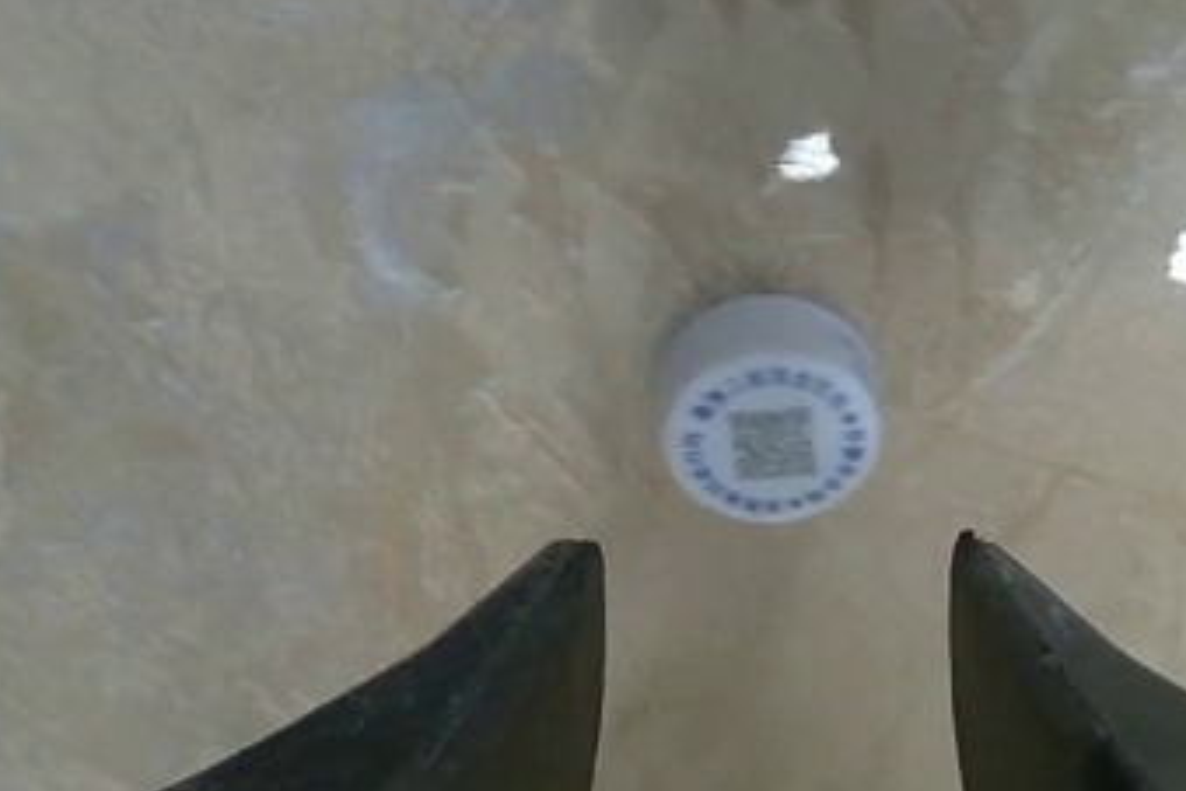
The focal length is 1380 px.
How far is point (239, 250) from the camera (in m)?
0.177
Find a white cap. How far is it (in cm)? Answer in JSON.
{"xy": [767, 379], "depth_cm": 18.1}
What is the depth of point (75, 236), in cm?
17.5
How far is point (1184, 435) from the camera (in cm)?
20.2
